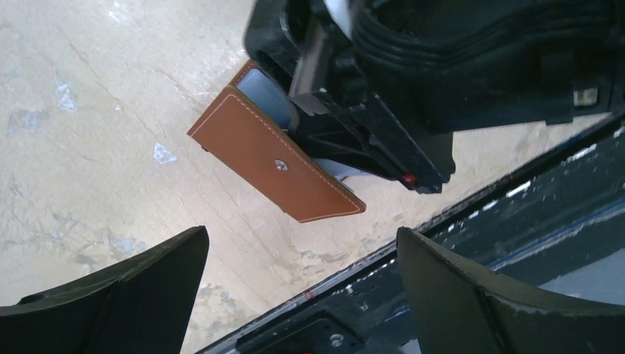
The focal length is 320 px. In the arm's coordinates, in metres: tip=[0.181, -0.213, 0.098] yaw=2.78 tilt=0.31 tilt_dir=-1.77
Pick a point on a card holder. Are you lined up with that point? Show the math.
Card holder: pixel (235, 132)
Spot straight below the gripper: (307, 181)
Gap right in the image ≈ -0.041 m
Gap up in the image ≈ 0.028 m
Image right, in the arm's axes = (cos(yaw), sin(yaw)) = (cos(2.78), sin(2.78)) = (-0.935, 0.354)
Image up, in the arm's axes = (-sin(yaw), cos(yaw)) = (-0.354, -0.935)
Move = gap right × image right + gap up × image up = -0.041 × (-0.935, 0.354) + 0.028 × (-0.354, -0.935) = (0.028, -0.041) m
New position = tip + move = (0.181, -0.213) + (0.028, -0.041) = (0.209, -0.254) m
Distance to move = √(0.028² + (-0.041)²) = 0.050 m
Lined up (within 0.02 m)? 0.050 ≥ 0.02, so no
